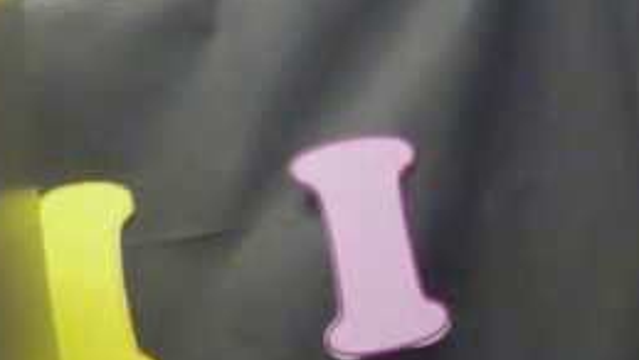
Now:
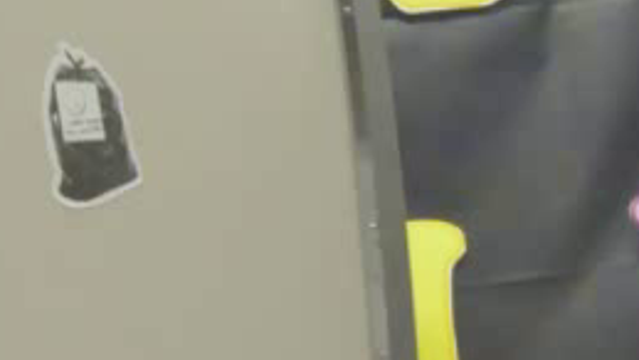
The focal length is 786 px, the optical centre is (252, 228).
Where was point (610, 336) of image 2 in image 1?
[276, 290]
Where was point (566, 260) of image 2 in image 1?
[231, 217]
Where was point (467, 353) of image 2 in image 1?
[137, 309]
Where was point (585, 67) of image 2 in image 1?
[254, 35]
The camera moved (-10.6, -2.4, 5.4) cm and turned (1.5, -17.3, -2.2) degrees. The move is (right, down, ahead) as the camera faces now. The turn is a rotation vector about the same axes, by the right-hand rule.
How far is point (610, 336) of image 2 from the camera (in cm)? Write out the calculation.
Same point in image 1: (276, 290)
Lens distortion: too large to triangulate
Depth by eye: about 79.9 cm
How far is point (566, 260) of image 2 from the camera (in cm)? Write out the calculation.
Same point in image 1: (231, 217)
Lens distortion: too large to triangulate
Depth by eye: about 84.1 cm
